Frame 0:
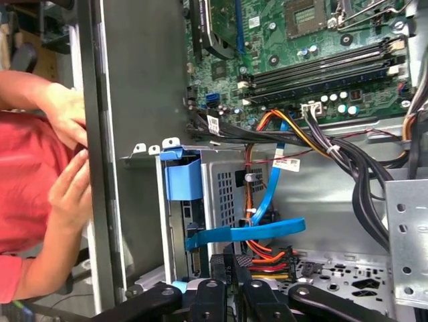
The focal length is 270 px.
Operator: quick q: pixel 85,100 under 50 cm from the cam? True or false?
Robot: true
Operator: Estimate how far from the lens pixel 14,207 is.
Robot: roughly 61.0 cm
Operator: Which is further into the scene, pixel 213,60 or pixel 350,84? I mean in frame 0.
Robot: pixel 213,60
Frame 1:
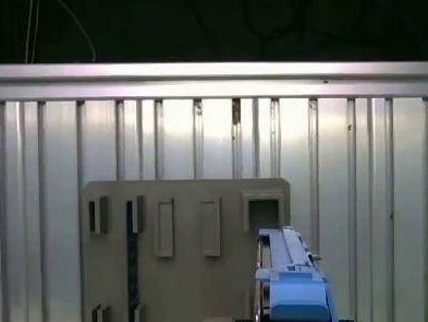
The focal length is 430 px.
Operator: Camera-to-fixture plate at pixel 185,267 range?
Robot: roughly 44.2 cm
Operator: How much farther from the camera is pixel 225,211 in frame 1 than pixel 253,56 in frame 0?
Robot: 12.4 cm
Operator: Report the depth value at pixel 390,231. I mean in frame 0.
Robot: roughly 13.0 cm
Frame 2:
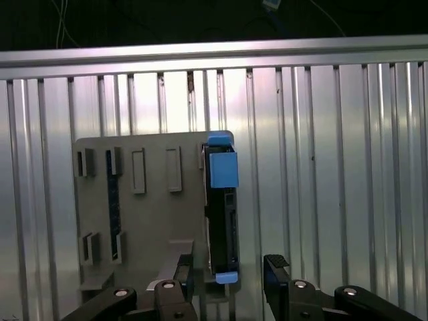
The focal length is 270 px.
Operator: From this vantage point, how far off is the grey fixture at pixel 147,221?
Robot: roughly 34.9 cm
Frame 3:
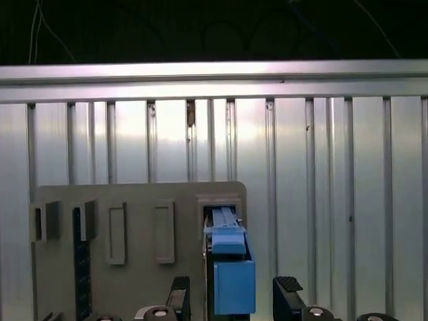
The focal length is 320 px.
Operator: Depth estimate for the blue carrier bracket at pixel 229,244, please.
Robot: roughly 14.9 cm
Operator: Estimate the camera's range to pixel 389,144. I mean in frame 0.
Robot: roughly 25.8 cm
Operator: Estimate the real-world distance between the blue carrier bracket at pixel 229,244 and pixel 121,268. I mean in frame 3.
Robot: roughly 19.3 cm
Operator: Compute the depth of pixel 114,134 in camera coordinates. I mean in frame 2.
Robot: roughly 35.4 cm
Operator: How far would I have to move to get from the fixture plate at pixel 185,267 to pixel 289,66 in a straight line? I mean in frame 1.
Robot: roughly 23.1 cm
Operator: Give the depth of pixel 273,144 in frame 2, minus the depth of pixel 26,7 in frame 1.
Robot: -96.5 cm
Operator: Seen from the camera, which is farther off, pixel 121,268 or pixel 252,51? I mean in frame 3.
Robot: pixel 252,51
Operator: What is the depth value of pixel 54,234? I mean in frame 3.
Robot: roughly 29.3 cm
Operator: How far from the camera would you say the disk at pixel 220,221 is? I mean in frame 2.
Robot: roughly 20.3 cm
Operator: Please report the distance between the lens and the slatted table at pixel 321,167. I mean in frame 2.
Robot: roughly 36.4 cm
